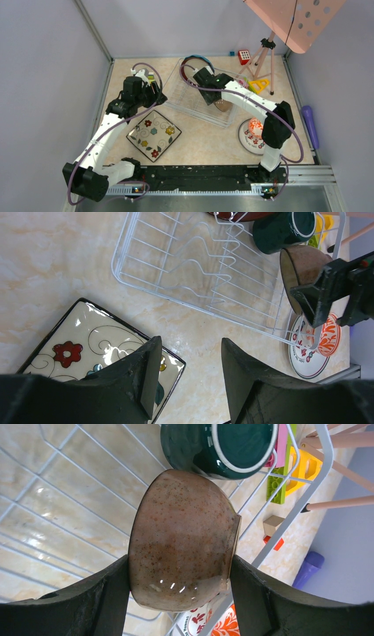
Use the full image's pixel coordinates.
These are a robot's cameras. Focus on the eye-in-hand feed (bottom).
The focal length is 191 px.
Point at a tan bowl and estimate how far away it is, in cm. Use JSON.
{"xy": [183, 539], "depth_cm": 12.2}
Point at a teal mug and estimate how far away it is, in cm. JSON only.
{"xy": [221, 444], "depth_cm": 14.6}
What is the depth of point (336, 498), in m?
0.495
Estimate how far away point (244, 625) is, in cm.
10.7
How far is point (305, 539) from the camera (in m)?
0.466
